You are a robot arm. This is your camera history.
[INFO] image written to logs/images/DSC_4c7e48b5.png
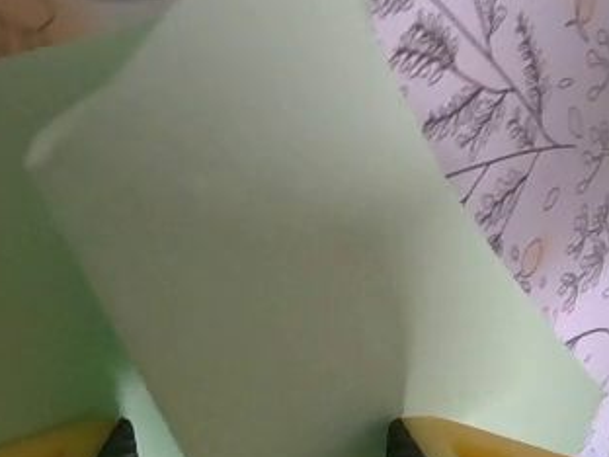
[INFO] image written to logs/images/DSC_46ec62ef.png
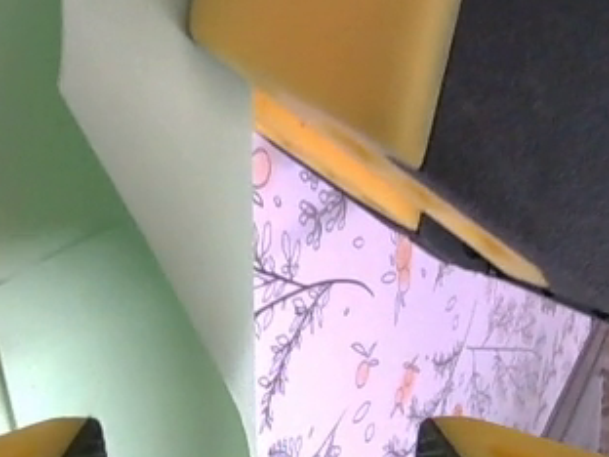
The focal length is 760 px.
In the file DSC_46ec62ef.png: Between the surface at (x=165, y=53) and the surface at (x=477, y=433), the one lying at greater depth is the surface at (x=165, y=53).
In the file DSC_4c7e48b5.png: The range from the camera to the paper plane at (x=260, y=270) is 10 centimetres.
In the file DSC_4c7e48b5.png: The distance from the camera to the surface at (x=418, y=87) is 12 centimetres.
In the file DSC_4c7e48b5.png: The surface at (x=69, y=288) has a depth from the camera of 8 centimetres.
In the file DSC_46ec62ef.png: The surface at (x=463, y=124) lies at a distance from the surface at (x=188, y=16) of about 5 centimetres.
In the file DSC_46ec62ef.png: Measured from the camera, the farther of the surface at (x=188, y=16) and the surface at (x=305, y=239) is the surface at (x=305, y=239).
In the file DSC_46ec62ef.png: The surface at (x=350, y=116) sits 9 centimetres from the camera.
